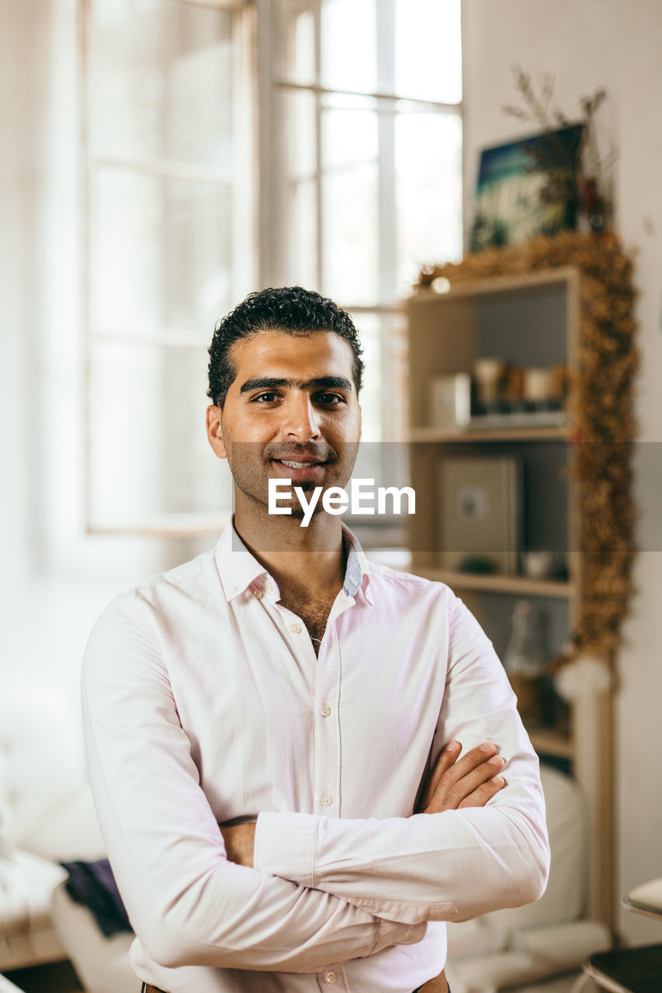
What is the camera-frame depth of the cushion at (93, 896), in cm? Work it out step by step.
Opposite edges: (82, 861), (109, 937)
Actual size across the line of sight ≈ 15.7 cm
Apparent size = √((109 - 82)² + (937 - 861)²) = 81 px
Focal length ≈ 1020 px
Depth = focal length × actual size / apparent size = 1020 × 15.7 / 81 = 197.7 cm
